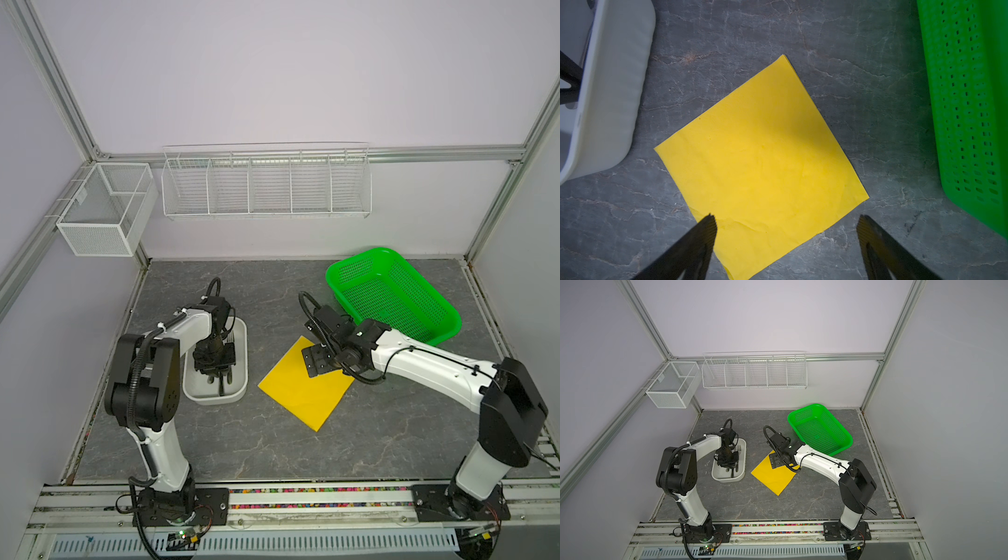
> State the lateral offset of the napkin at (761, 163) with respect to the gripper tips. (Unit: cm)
2.8 centimetres to the left.
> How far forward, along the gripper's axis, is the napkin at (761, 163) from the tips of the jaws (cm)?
About 10.1 centimetres.
